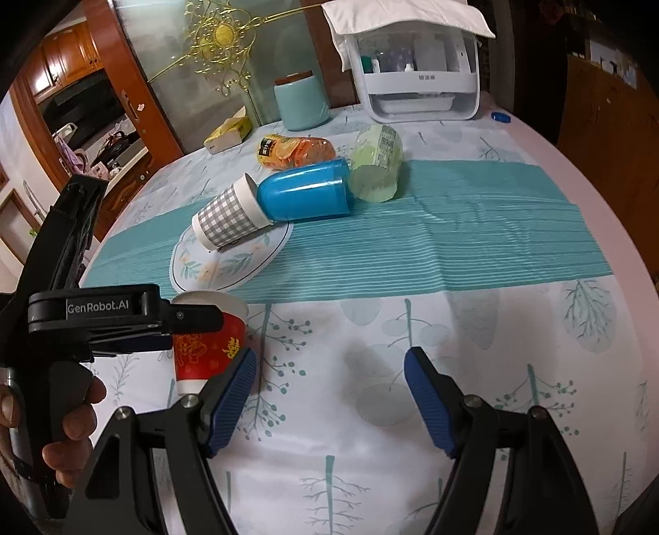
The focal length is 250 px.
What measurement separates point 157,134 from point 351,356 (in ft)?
3.053

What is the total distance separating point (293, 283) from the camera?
0.245 meters

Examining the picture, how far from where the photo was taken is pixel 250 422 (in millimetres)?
173

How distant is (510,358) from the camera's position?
0.509 ft

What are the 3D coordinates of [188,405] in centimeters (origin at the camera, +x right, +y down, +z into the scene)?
(-5.0, 4.3, 7.1)

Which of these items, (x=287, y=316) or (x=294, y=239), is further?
(x=294, y=239)

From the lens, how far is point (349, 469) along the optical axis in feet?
0.458

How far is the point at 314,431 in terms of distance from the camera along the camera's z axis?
16.1 centimetres

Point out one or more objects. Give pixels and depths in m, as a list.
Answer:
- teal jar (301, 101): 0.437 m
- white appliance (416, 74): 0.319 m
- tissue box (229, 134): 0.521 m

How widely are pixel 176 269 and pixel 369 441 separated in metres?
0.319

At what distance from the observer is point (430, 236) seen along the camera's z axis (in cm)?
23.9

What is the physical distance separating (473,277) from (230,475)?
0.270 meters

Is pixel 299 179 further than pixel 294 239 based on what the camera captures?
No

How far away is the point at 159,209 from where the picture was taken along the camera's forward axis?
45.4 cm

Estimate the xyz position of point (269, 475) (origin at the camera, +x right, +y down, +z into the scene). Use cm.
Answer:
(-4.6, 14.5, 14.5)

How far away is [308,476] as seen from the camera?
141mm

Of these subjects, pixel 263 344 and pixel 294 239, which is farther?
pixel 294 239

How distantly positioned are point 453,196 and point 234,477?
0.368 meters
